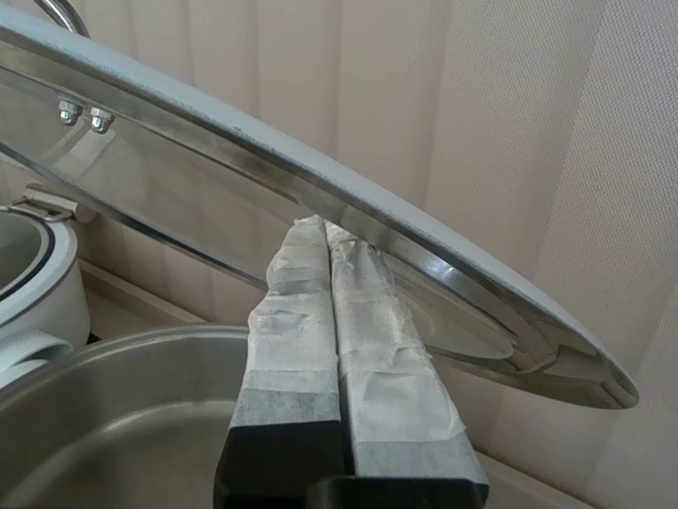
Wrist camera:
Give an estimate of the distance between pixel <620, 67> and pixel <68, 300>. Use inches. approximately 19.1 inches
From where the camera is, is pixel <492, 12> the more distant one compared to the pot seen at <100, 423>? no
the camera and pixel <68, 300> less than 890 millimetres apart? yes
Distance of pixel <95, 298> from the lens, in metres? approximately 0.588 metres
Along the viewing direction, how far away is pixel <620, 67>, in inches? approximately 11.1 inches
